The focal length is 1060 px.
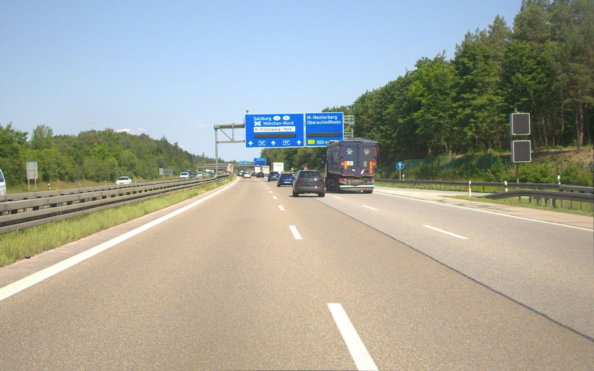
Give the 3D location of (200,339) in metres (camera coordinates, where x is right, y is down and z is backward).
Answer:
(-0.85, 1.41, -9.49)

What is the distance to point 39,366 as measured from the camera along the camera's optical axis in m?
8.15

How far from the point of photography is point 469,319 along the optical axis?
1084cm

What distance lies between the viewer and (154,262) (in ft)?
56.3

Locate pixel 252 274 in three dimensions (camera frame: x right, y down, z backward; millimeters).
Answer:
(-613, 1332, -15357)

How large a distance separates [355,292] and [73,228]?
10.9 meters

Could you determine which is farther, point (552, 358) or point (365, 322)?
point (365, 322)

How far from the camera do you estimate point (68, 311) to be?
11.4m

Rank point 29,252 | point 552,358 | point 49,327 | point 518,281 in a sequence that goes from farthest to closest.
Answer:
point 29,252 → point 518,281 → point 49,327 → point 552,358

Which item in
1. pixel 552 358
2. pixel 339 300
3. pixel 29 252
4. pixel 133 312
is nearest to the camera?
pixel 552 358

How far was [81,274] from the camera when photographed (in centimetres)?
1517

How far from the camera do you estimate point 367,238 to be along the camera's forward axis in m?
23.3

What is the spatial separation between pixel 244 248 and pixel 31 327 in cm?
999

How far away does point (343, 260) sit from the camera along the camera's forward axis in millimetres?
17635

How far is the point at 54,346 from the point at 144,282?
505 centimetres

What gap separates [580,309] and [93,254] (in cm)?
947

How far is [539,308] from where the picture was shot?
11.6 m

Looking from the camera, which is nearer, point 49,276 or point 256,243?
point 49,276

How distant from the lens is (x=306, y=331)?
10.0 metres

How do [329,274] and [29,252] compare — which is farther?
[29,252]

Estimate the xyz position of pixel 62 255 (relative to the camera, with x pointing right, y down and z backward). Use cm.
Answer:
(-403, 127, -1833)

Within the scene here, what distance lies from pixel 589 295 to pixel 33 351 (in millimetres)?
7063

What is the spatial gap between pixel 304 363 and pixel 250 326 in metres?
2.13
